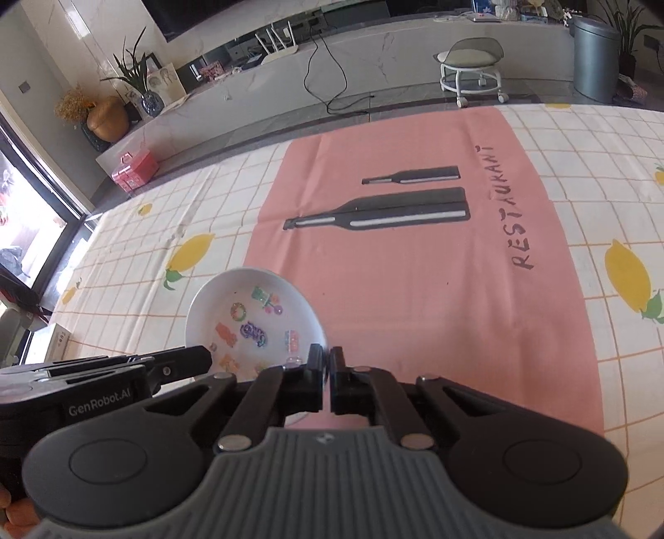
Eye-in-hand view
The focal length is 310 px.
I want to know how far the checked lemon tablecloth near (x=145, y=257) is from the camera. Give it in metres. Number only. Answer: 0.377
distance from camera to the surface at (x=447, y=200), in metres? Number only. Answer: 0.256
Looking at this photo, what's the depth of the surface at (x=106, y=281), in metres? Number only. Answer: 0.394
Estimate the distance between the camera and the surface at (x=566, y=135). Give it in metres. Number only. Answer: 0.254
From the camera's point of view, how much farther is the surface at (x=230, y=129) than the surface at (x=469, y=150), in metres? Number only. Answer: 1.288
